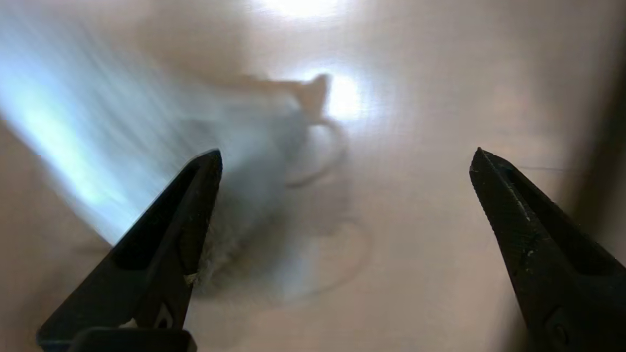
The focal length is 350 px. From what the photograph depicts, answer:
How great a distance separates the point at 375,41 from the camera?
318 millimetres

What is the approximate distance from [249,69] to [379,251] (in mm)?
226

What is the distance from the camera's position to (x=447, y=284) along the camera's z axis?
1.323 ft

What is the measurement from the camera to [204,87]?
0.304 metres

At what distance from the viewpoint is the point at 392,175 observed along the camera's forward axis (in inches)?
13.99

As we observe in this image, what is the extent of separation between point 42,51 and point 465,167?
1.304ft

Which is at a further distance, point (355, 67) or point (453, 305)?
point (453, 305)

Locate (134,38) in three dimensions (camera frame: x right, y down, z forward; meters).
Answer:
(-0.146, -0.113, 0.286)

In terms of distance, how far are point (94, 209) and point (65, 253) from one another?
0.052 m

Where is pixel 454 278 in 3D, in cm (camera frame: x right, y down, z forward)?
(16.4, 11.9, 40.3)

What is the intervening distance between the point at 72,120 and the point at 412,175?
1.030 ft

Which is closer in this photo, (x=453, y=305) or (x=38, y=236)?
(x=38, y=236)

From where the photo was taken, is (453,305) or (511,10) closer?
(511,10)

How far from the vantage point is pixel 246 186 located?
33.3 centimetres

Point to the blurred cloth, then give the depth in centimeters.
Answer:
(81, 127), 29.7 centimeters

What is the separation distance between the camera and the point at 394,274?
15.24 inches

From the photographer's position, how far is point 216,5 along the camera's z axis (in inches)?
11.37

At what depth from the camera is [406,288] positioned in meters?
0.395
